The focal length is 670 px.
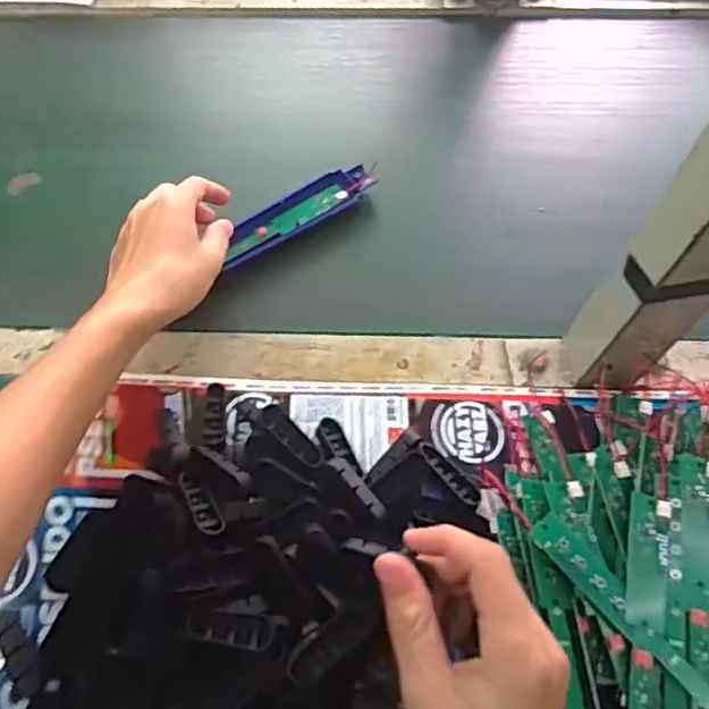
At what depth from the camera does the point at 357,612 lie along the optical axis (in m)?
0.387

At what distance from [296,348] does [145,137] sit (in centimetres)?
30.7

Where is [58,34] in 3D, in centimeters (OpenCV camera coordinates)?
(-32.9, -35.4, 65.9)

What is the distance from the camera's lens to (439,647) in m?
0.338

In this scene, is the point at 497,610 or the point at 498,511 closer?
the point at 497,610

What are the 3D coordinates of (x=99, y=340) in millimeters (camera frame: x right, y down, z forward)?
(-143, -9, 363)

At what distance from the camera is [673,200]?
1.173ft

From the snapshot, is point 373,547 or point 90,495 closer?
point 373,547

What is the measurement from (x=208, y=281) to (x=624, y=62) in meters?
0.502

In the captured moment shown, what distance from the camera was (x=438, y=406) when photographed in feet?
1.566

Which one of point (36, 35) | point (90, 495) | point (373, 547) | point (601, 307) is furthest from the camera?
point (36, 35)

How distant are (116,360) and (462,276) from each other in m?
0.295

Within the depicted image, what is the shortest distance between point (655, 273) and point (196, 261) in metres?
0.275

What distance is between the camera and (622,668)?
402 millimetres

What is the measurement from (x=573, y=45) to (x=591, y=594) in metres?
0.557

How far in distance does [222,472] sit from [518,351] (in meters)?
0.234

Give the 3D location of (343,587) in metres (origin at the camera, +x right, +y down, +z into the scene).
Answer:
(-0.009, 0.122, 0.394)

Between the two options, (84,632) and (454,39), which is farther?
(454,39)

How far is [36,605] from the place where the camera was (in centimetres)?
40.3

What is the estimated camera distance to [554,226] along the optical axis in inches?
22.68

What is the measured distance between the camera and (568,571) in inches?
16.31

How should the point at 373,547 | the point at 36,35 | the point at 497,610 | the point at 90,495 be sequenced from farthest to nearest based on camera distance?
the point at 36,35, the point at 90,495, the point at 373,547, the point at 497,610

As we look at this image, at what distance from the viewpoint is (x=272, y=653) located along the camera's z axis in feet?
1.223
